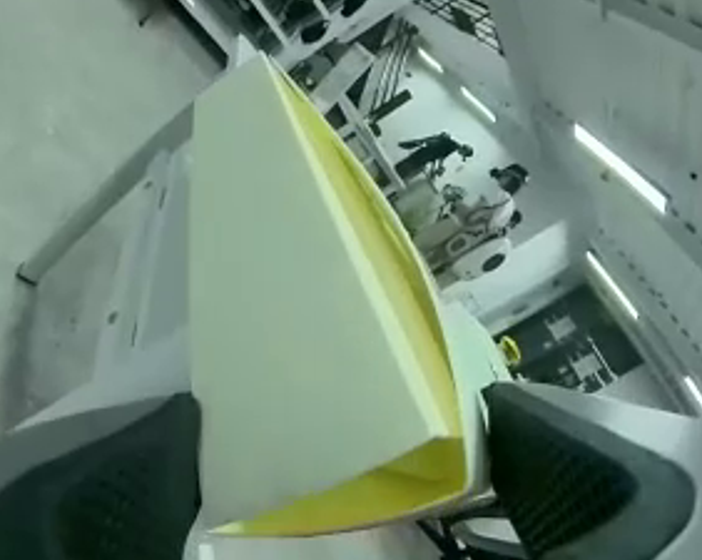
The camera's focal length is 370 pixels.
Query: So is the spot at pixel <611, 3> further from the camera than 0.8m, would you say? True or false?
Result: true
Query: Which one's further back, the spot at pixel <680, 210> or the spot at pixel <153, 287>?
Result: The spot at pixel <680, 210> is the farther one.
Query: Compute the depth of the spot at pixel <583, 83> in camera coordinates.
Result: It's roughly 3.16m from the lens.
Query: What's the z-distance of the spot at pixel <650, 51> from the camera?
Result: It's about 2.01m away.
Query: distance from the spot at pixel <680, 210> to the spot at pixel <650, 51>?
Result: It's about 1.61m.
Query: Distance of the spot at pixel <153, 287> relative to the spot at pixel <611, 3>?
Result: Roughly 3.18m.
